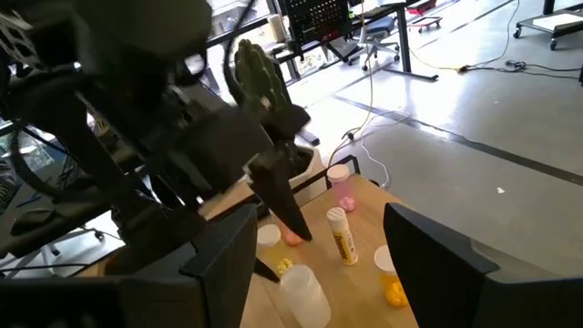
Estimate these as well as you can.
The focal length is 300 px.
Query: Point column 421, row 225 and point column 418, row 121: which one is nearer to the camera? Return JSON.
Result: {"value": "point column 421, row 225"}
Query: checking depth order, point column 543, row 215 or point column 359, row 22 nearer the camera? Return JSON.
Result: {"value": "point column 543, row 215"}
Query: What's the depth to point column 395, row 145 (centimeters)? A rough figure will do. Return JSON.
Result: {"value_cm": 219}
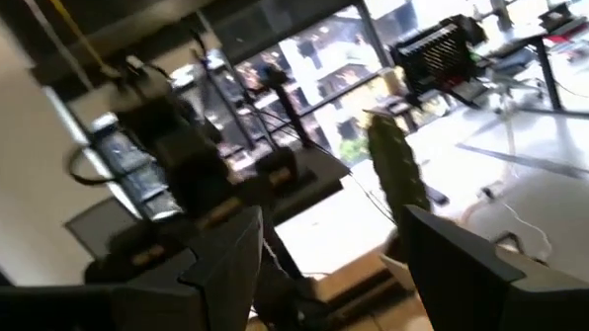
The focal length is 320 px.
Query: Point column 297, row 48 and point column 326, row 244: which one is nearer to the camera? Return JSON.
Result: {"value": "point column 326, row 244"}
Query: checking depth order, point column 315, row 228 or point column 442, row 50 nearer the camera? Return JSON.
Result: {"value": "point column 442, row 50"}
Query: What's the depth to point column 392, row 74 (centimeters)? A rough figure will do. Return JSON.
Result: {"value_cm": 270}
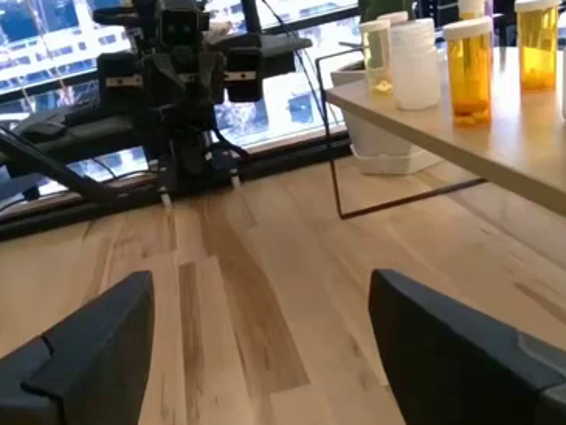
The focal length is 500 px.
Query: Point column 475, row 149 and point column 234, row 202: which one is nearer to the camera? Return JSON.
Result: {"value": "point column 475, row 149"}
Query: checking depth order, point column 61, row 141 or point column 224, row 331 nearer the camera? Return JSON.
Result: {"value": "point column 224, row 331"}
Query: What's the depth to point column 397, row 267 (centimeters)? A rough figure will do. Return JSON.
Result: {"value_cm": 47}
